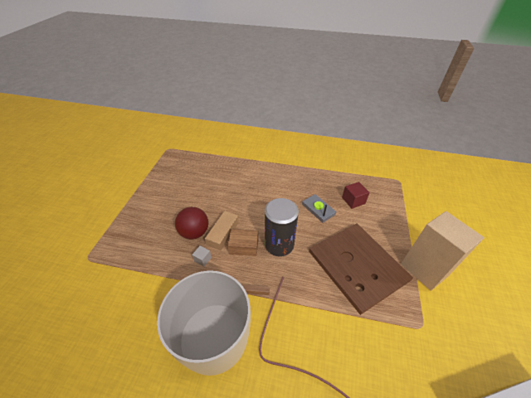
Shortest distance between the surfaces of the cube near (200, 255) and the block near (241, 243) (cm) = 3.8
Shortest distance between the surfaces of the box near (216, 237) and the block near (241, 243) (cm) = 0.7
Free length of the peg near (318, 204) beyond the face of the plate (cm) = 0.6
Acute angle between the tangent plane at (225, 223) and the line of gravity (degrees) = 90
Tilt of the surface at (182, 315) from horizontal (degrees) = 83
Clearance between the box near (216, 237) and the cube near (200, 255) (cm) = 2.0
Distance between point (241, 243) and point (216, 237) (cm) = 5.8
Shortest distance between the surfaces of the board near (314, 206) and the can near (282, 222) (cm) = 8.9
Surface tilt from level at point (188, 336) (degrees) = 0
